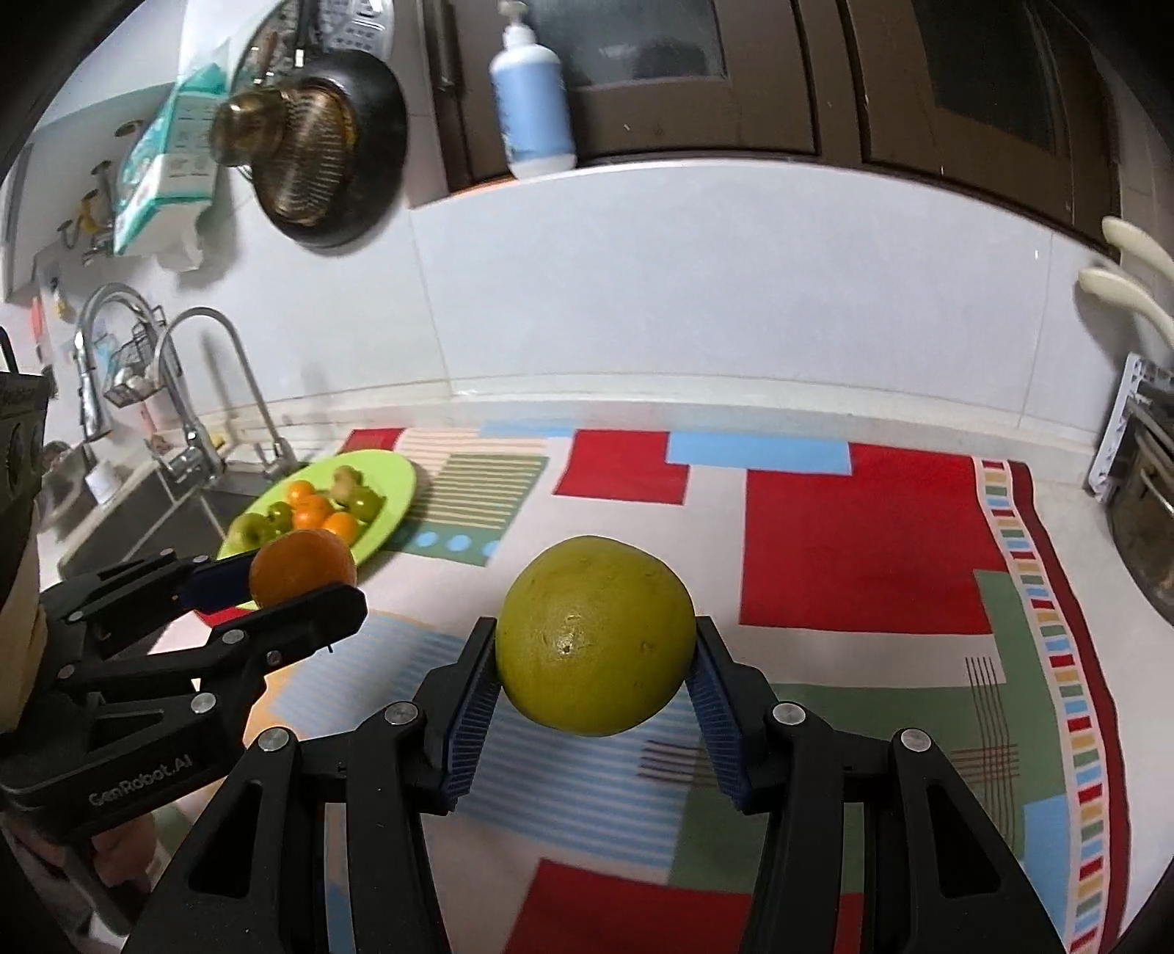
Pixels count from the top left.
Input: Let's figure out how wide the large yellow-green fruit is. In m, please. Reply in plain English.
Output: About 0.045 metres across.
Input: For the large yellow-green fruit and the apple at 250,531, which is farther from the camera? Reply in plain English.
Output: The apple is the farther one.
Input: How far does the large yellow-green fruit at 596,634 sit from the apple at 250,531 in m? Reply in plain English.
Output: I get 0.362 metres.
